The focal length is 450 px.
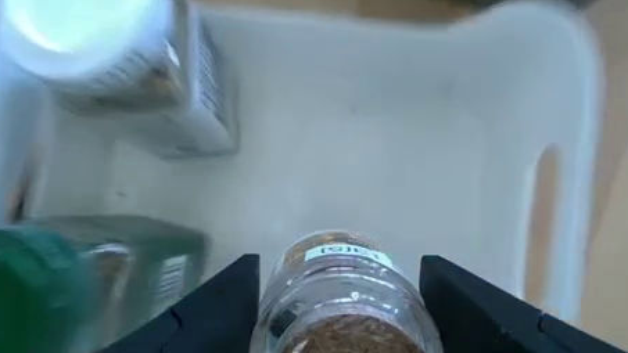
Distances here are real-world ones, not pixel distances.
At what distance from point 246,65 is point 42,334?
0.488 ft

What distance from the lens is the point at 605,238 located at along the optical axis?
210mm

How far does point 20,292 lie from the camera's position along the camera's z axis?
4.13 inches

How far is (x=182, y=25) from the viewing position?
142 millimetres

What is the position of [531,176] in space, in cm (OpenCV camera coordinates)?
(10.3, 0.0, 21.5)

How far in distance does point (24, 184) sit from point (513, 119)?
213 mm

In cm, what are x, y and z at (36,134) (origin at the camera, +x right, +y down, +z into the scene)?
(-10.6, -1.6, 16.6)

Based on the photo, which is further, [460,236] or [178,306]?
[460,236]

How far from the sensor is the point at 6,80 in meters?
0.151

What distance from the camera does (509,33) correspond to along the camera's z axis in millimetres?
157

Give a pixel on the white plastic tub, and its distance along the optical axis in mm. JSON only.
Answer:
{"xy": [515, 123], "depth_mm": 218}

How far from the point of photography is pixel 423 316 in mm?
82

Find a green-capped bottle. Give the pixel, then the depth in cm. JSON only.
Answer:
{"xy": [29, 288], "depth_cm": 10.5}

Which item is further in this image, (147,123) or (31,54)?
(147,123)

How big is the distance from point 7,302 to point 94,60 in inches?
2.53

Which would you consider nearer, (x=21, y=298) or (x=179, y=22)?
(x=21, y=298)

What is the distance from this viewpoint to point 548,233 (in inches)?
8.32

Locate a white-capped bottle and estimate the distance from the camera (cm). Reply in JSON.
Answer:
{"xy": [99, 26], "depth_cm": 11.2}

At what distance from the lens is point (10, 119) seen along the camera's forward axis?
0.506 feet

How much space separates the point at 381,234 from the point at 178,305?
0.484ft
